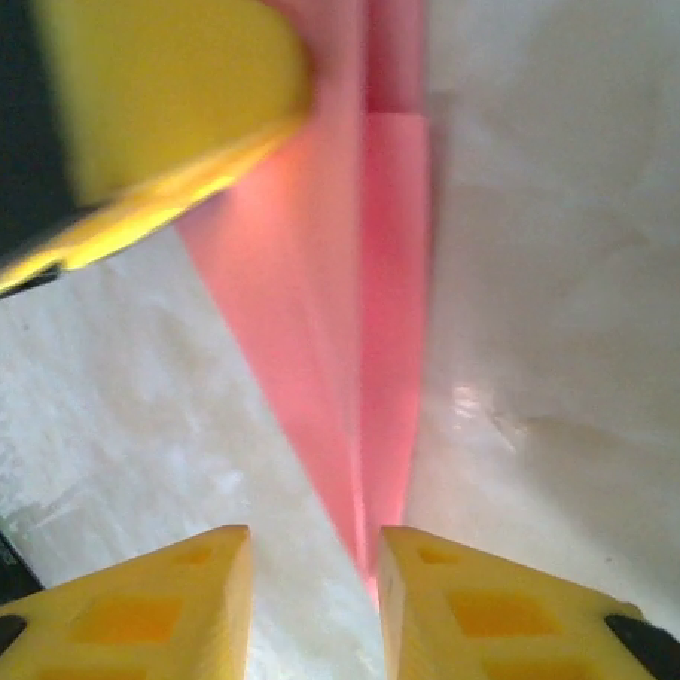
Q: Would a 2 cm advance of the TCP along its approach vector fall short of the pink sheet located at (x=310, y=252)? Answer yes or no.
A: Yes
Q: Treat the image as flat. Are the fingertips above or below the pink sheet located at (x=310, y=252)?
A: Below
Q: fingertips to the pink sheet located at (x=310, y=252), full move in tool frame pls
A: Left by 0.1 cm, up by 3.5 cm, forward by 4.8 cm
